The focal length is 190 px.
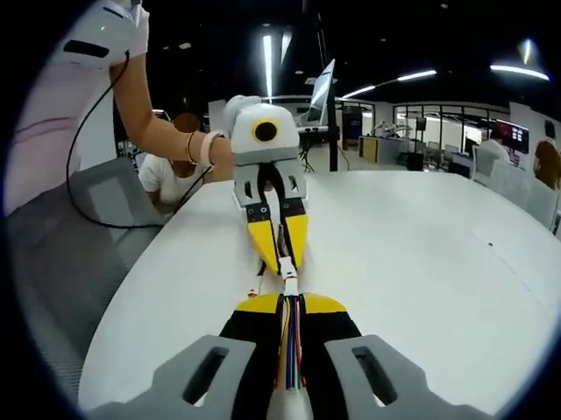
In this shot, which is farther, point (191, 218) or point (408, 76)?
point (408, 76)

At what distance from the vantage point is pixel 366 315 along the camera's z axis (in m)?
0.137

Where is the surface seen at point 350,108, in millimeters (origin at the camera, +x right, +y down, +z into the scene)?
(1849, -3089, 4630)

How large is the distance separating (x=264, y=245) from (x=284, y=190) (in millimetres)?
64

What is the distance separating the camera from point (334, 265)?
20.4 cm

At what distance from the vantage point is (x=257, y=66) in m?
3.078

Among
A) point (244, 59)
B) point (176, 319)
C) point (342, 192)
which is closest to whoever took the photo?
point (176, 319)

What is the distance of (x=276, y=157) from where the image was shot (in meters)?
0.203

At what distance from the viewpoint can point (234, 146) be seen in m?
0.186

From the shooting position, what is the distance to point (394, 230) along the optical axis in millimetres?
259

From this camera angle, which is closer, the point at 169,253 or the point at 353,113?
the point at 169,253

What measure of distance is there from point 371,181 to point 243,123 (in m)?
0.442

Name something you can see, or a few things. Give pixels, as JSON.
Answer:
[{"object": "grey chair", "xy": [70, 227]}]

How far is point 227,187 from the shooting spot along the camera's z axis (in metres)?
0.511

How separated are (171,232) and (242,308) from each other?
0.276m

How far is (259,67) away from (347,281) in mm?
4543

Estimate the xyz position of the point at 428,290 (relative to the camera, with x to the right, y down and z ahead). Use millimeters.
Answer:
(153, 85, 145)

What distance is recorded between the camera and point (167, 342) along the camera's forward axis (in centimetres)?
10.9
